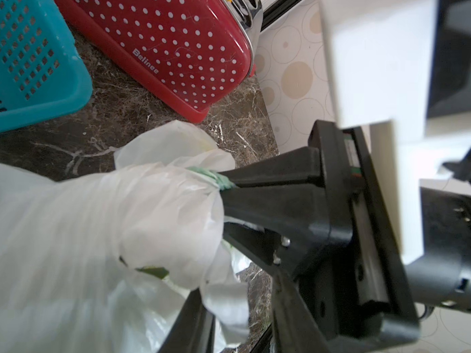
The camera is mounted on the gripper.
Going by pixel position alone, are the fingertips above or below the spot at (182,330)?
above
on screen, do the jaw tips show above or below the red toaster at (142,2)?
below
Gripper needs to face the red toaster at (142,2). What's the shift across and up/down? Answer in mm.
left 126 / up 120
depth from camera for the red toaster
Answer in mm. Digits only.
287
